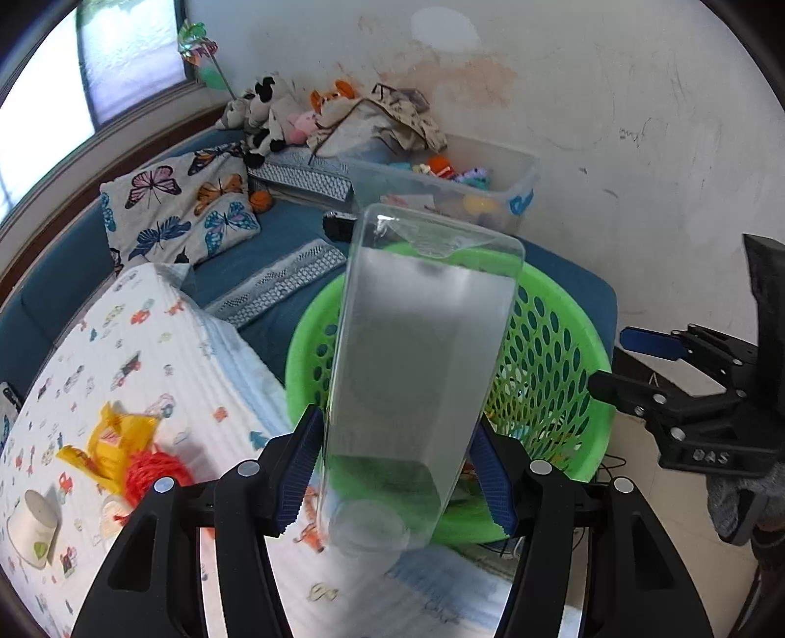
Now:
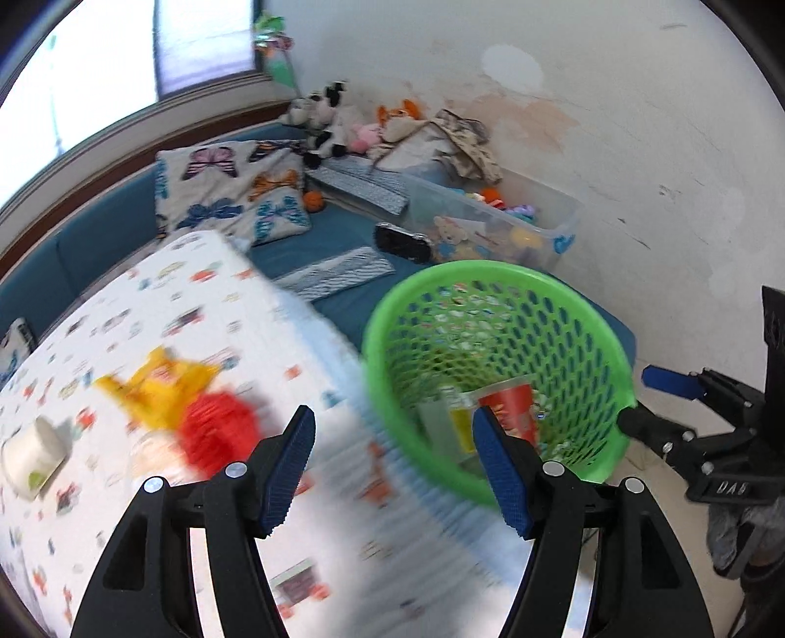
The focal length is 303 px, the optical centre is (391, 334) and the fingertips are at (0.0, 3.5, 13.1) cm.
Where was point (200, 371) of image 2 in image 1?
[143, 424]
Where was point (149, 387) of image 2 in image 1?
[102, 450]
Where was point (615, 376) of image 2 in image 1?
[588, 359]
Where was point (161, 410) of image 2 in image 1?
[113, 473]
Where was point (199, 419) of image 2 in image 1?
[137, 482]
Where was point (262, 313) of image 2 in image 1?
[192, 350]
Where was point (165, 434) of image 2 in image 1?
[120, 497]
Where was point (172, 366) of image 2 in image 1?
[118, 424]
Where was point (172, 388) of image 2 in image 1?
[118, 450]
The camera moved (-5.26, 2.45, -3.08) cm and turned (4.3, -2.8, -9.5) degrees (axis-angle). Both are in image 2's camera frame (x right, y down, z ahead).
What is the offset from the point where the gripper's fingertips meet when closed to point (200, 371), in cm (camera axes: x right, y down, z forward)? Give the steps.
Match in image 1: (143, 424)
Lens distortion: too large to triangulate
Depth ≈ 22.0 cm
Right of the camera ≈ -16.2 cm
Down from the camera ≈ 3.1 cm
From the fingertips = (right, down, depth) - fingertips = (-16.2, 3.1, 22.0) - (0.0, 3.5, 13.1) = (-16.2, -0.4, 8.9) cm
Would closing now pinch that exact spot? no
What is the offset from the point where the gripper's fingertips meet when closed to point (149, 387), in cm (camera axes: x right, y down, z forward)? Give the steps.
Match in image 1: (102, 450)
Lens distortion: too large to triangulate
Depth ≈ 18.4 cm
Right of the camera ≈ -19.5 cm
Down from the camera ≈ 4.3 cm
From the fingertips = (right, down, depth) - fingertips = (-19.5, 4.3, 18.4) - (0.0, 3.5, 13.1) = (-19.5, 0.8, 5.3) cm
Would closing now pinch that exact spot? no
